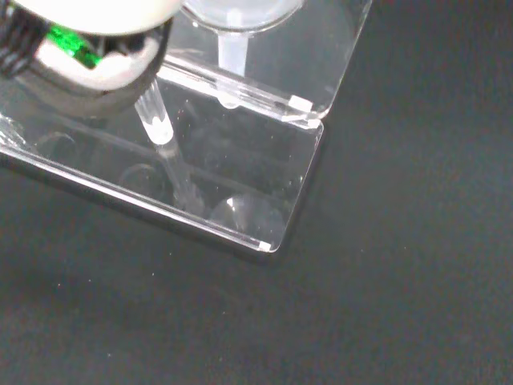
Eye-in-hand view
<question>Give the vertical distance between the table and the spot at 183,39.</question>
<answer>17.6 cm</answer>
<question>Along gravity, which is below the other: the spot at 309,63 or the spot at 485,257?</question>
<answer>the spot at 485,257</answer>
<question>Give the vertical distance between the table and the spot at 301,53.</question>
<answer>17.7 cm</answer>
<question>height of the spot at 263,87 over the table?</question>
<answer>17.6 cm</answer>
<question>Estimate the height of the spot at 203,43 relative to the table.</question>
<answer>17.6 cm</answer>
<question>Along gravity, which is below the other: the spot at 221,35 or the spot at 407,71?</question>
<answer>the spot at 407,71</answer>
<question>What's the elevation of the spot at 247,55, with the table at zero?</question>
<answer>17.7 cm</answer>
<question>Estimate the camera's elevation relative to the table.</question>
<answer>30.2 cm</answer>
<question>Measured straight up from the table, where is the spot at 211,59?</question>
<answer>17.6 cm</answer>
